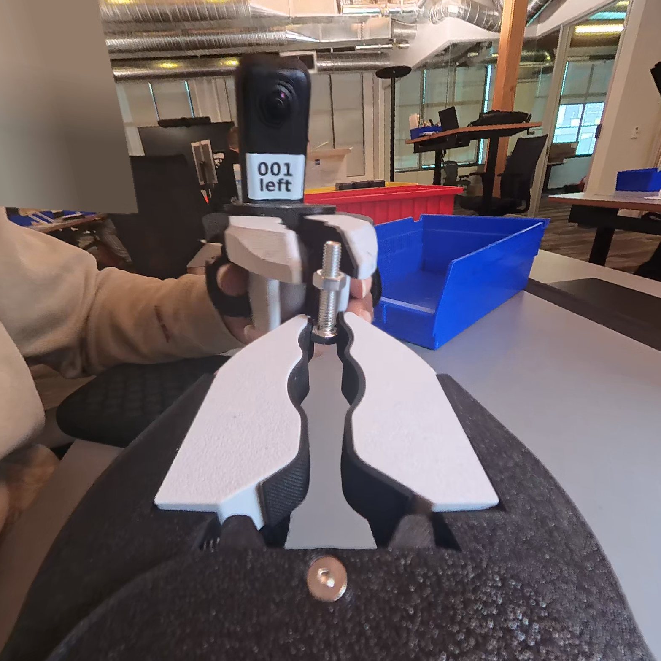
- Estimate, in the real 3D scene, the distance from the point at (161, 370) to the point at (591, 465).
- It's about 36.4 cm.
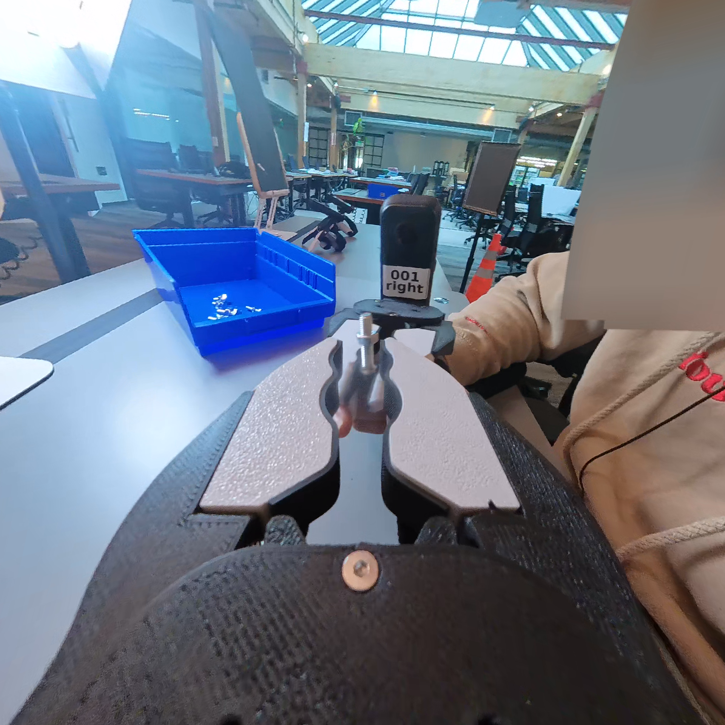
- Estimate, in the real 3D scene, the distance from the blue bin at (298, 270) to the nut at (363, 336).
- It's about 41.2 cm.
